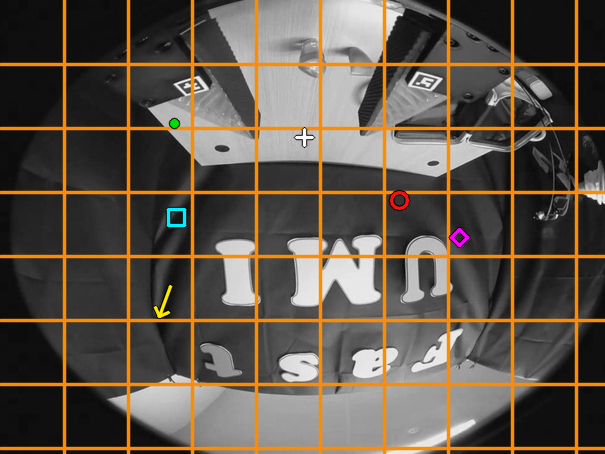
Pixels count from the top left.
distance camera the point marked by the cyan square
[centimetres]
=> It's about 77.0 centimetres away.
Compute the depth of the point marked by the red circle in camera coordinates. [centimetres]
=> 77.0 centimetres or so.
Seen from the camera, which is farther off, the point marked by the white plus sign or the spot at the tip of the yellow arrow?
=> My answer is the spot at the tip of the yellow arrow.
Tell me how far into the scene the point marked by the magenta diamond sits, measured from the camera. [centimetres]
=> Maybe 73.6 centimetres.
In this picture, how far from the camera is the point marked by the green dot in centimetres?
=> Approximately 44.6 centimetres.
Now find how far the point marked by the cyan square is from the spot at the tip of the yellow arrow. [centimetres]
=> I'd say 61.5 centimetres.
